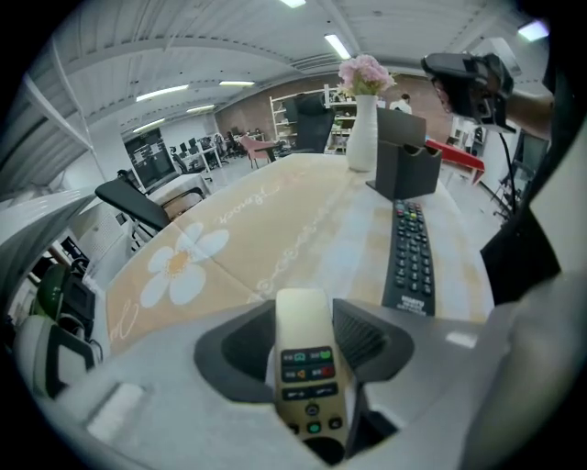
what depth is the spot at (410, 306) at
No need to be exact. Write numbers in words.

Three inches

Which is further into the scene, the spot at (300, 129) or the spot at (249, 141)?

The spot at (249, 141)

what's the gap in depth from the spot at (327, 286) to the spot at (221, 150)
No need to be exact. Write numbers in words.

One hundred sixty inches

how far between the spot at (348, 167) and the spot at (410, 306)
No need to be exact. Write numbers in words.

Sixteen inches

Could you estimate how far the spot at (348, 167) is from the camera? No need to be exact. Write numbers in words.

Sixteen inches

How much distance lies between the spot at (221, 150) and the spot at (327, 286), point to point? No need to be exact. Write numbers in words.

Two hundred thirty-two inches

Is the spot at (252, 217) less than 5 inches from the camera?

No

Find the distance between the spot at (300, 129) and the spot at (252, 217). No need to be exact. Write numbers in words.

Fifty-five inches

